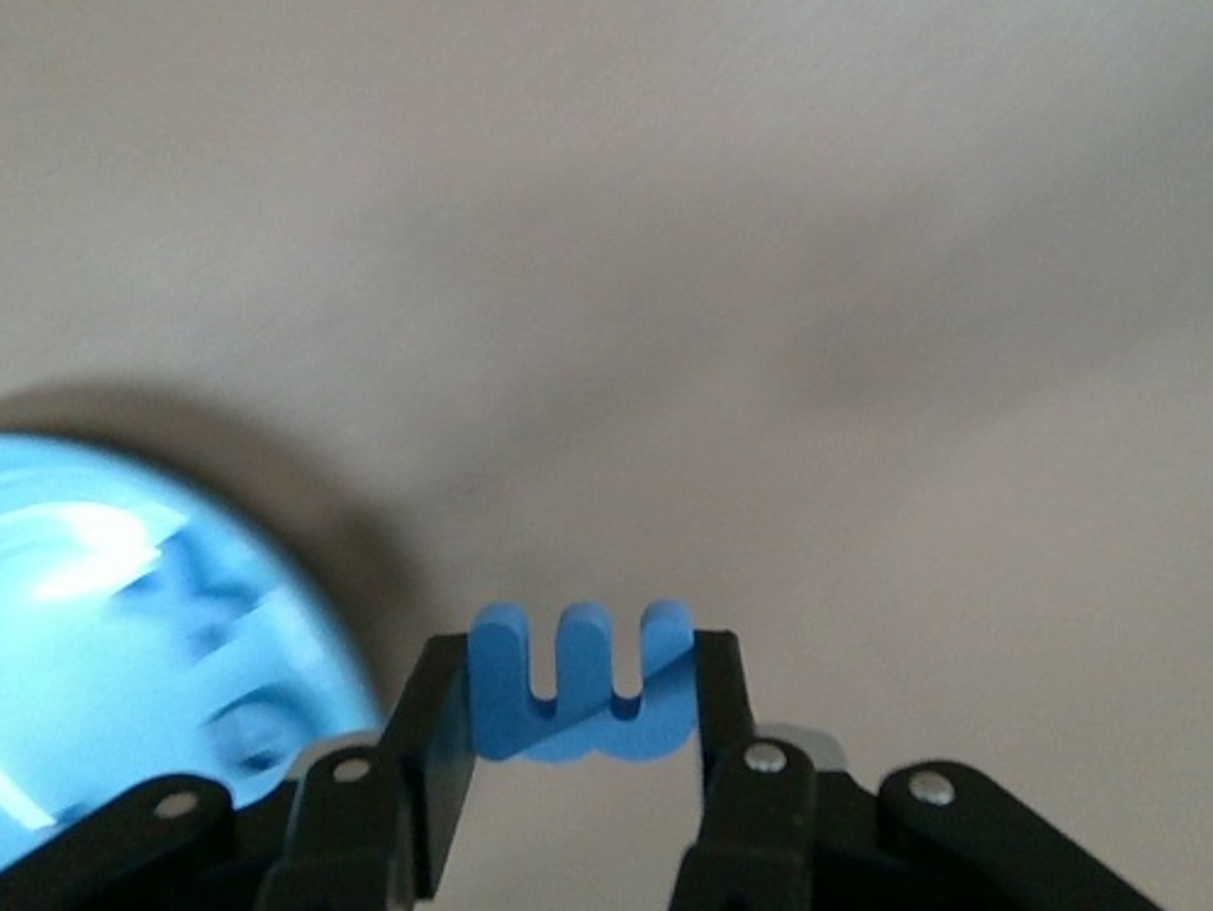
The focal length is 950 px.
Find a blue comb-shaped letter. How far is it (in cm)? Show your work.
Location: (585, 719)
Edge pixels: (580, 606), (583, 755)
Apparent size = √((583 − 580)² + (755 − 606)²) = 149 px
Real size ≈ 2.3 cm
Depth = focal length × real size ÷ apparent size = 950 × 2.3 ÷ 149 = 14.7 cm
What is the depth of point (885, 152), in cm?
22.5
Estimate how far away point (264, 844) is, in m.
0.108
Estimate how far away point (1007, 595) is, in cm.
24.9
